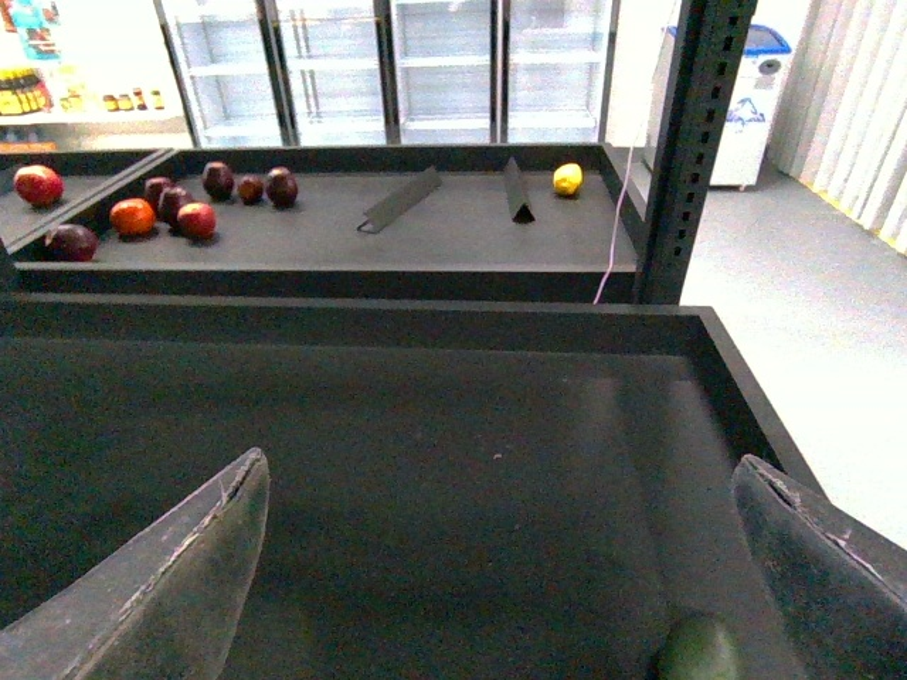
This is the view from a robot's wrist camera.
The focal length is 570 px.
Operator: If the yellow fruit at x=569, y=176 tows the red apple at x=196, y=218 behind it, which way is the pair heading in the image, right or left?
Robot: right
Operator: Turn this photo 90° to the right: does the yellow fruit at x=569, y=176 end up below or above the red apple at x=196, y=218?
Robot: below
